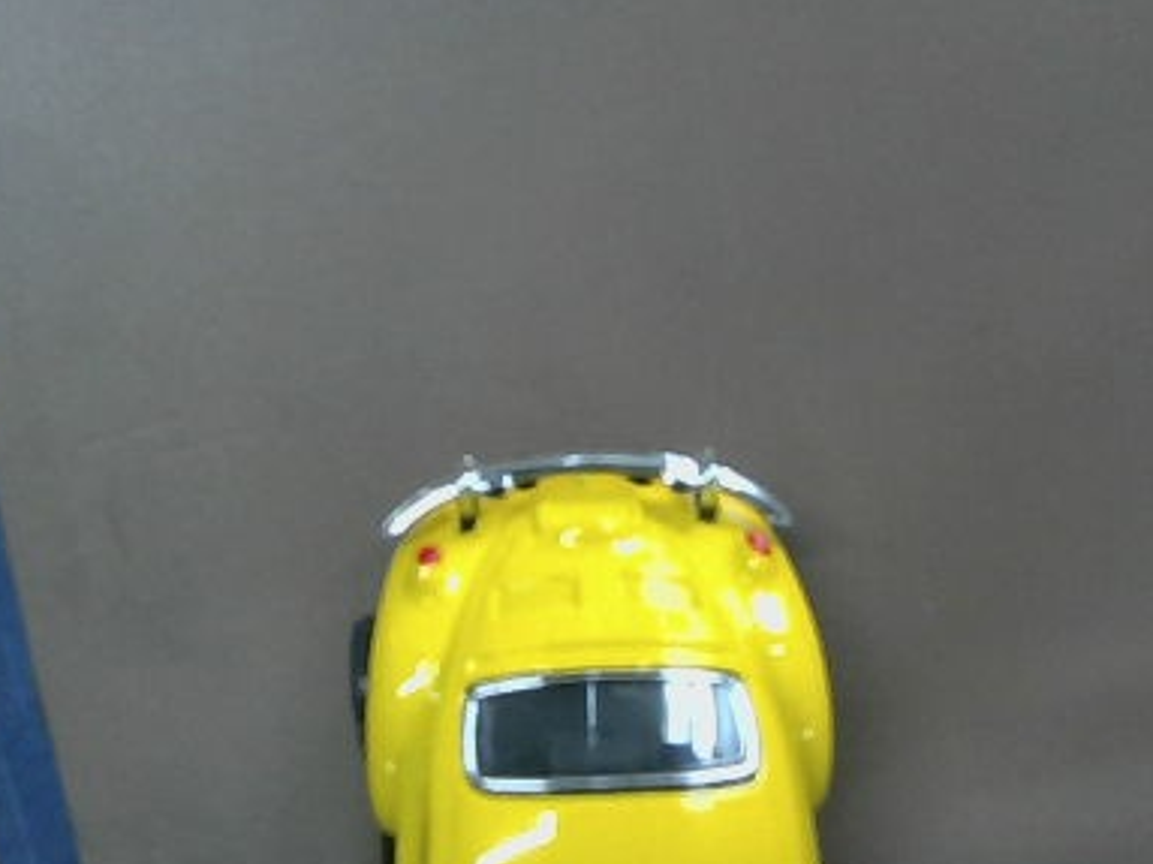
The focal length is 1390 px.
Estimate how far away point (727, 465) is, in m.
0.155
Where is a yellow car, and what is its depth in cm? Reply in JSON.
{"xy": [597, 684], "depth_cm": 12.9}
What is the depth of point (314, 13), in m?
0.155
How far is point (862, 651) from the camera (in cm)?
15.6
